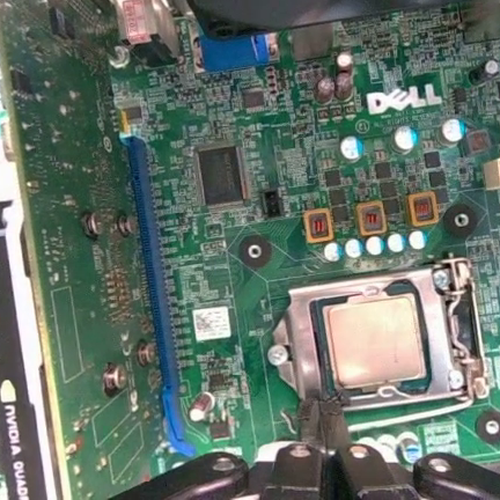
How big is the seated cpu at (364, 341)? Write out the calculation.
Actual span ≈ 3.2 cm
Opposite edges: (329, 347), (420, 334)
Apparent span = √((420 - 329)² + (347 - 334)²) = 92 px
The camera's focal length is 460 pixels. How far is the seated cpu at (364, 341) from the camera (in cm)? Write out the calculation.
Distance from the camera = focal length · actual span / apparent span = 460 · 3.2 / 92 = 16.0 cm
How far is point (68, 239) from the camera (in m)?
0.111
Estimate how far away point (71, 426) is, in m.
0.100
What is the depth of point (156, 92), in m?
0.168
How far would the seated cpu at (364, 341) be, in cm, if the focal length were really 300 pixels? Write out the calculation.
Distance from the camera = focal length · actual span / apparent span = 300 · 3.2 / 92 = 10.4 cm
